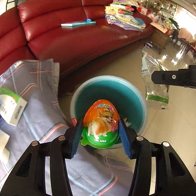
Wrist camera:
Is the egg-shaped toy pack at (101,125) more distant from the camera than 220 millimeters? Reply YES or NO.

NO

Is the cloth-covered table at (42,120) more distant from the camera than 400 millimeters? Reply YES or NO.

NO

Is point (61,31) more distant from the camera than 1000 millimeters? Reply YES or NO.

NO

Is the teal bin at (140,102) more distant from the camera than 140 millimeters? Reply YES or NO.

YES

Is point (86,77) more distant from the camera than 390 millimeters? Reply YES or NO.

YES

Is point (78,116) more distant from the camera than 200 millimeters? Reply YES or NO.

YES

